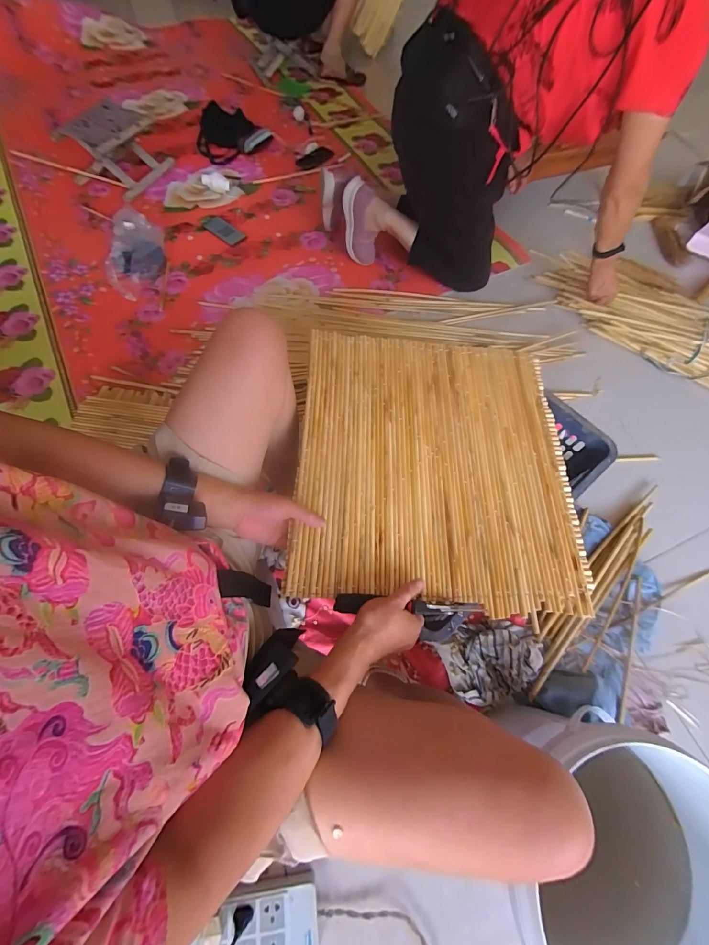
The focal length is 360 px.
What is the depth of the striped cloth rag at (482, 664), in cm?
71.7
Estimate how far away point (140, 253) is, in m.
1.108
